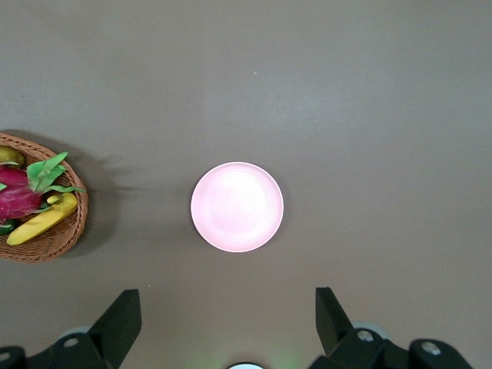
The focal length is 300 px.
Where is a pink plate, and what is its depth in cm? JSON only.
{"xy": [236, 199], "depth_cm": 64.8}
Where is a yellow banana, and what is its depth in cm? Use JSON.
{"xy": [64, 204], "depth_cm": 57.3}
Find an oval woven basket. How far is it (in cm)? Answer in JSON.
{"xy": [51, 244], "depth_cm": 62.6}
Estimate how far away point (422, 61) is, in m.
0.626
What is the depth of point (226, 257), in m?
0.675
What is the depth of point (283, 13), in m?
0.607
